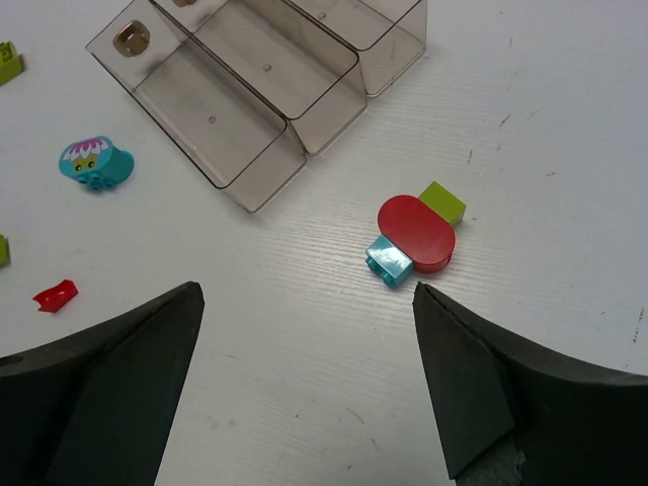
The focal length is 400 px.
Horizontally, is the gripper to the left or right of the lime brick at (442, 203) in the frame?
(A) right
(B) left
B
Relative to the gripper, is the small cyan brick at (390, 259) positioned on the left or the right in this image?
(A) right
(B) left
A
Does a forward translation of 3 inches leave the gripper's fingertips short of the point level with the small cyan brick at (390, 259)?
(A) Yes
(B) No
A
